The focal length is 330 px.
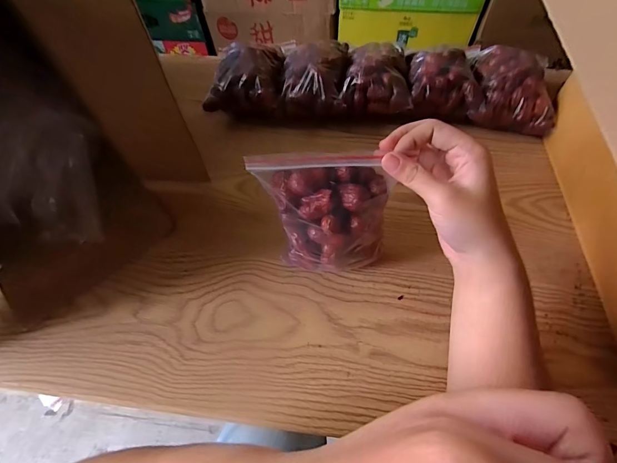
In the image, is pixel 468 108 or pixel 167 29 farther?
pixel 167 29

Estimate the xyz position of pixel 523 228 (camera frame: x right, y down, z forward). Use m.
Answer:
(0.271, -0.004, 0.416)

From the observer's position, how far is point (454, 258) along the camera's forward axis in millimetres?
273

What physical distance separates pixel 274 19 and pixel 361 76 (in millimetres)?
732

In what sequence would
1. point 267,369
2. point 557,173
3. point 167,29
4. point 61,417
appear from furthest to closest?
point 167,29 > point 61,417 > point 557,173 > point 267,369

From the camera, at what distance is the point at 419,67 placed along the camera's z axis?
49.5cm

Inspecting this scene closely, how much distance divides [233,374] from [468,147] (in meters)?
0.304

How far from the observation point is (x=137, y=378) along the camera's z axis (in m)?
0.335

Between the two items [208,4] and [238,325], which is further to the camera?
[208,4]

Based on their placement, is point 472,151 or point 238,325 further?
point 238,325

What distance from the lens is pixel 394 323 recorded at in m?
0.356

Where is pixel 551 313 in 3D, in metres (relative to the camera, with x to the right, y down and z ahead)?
(0.263, 0.089, 0.356)

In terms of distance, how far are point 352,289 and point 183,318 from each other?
0.192 meters

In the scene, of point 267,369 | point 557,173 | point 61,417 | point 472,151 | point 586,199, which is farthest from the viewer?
point 61,417

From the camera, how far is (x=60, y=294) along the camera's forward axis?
38.2cm

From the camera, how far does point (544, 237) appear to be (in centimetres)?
40.3

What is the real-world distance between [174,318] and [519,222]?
43.5 cm

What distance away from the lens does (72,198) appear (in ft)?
1.335

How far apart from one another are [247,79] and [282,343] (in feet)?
1.223

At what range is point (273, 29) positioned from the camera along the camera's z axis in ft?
3.455

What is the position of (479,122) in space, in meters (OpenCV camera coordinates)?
(0.254, -0.162, 0.489)

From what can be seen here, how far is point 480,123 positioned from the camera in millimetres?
492

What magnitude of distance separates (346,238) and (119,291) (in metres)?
0.277
